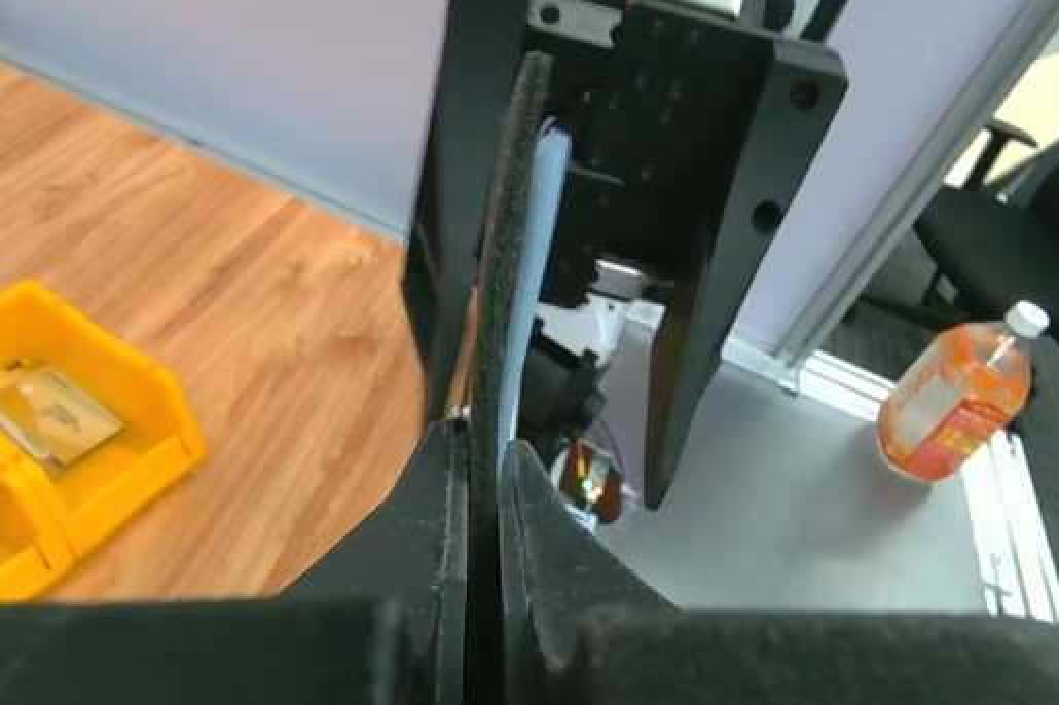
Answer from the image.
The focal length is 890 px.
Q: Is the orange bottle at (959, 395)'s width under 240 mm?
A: Yes.
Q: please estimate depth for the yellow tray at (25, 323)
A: 65.1 cm.
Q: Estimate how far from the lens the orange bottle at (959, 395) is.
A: 83.2 cm.
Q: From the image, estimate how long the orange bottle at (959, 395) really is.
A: 20.3 cm.
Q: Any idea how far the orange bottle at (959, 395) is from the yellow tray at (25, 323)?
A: 80.7 cm.
